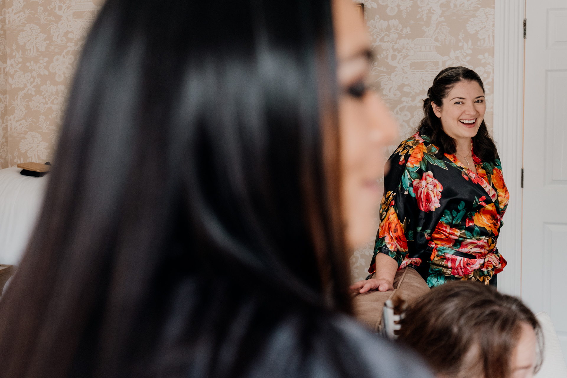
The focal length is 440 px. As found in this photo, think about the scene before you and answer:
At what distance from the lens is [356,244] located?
378mm

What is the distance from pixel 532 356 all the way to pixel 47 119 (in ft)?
10.4

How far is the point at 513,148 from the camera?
2.49m

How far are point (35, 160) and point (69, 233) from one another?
3.23m

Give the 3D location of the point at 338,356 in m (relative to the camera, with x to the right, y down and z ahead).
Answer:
(0.03, 0.09, 0.25)

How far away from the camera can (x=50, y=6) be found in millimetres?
2977

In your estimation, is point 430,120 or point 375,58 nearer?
point 375,58

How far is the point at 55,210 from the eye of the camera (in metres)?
0.31

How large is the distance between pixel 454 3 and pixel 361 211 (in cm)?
256

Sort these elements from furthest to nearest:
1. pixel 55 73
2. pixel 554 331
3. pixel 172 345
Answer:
pixel 55 73
pixel 554 331
pixel 172 345

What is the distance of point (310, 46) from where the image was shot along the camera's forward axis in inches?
11.6

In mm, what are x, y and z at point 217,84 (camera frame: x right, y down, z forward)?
(-41, -65, 275)

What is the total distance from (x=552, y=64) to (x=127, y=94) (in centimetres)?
277

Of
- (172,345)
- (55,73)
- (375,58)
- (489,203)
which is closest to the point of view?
(172,345)

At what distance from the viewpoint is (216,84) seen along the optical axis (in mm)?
275

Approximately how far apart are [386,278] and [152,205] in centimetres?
130

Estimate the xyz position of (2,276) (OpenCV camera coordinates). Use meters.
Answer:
(-1.50, 0.47, 2.35)

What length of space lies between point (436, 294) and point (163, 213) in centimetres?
87

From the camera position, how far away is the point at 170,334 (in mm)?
262

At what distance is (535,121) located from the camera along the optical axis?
8.15 feet

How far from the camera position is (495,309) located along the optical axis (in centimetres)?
95

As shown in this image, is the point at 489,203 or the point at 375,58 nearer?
the point at 375,58

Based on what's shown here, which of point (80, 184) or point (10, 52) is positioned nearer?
point (80, 184)
